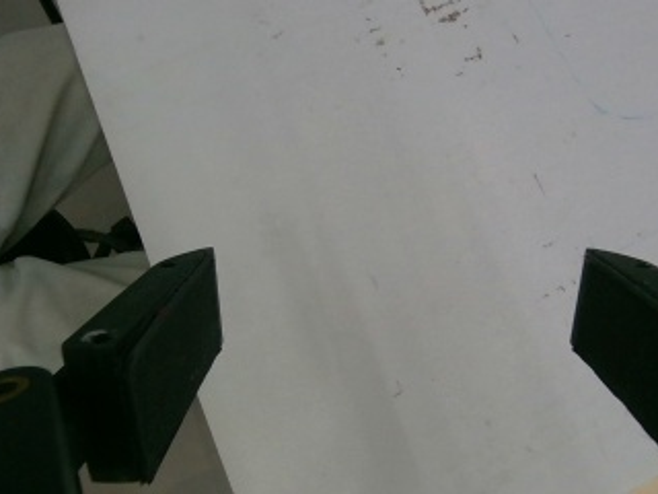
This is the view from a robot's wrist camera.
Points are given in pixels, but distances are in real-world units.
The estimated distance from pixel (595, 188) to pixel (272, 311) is 21.5 cm.
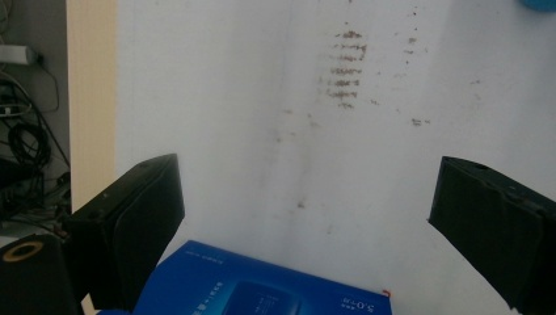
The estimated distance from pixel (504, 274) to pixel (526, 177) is 25.7 cm.
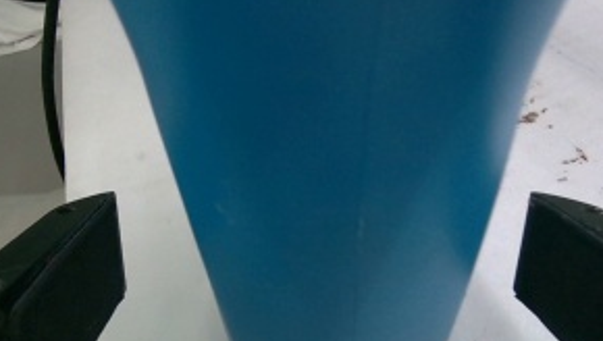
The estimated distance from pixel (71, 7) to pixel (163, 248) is 27.5 cm.
